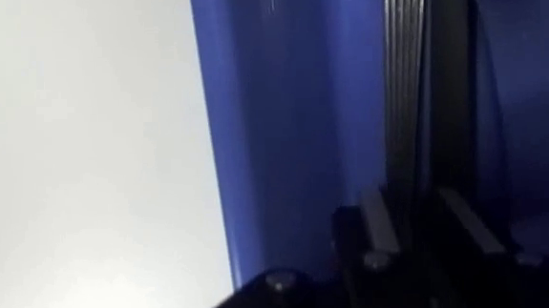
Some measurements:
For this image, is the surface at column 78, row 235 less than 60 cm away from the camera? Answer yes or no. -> Yes.
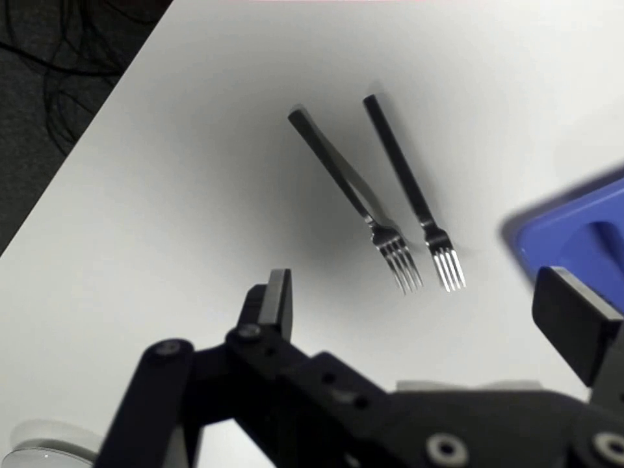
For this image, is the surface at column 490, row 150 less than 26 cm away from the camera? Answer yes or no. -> No.
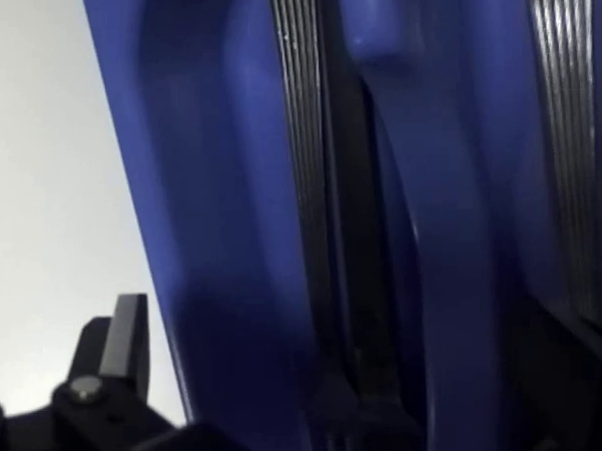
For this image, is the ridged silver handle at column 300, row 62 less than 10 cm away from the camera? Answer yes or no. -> No.
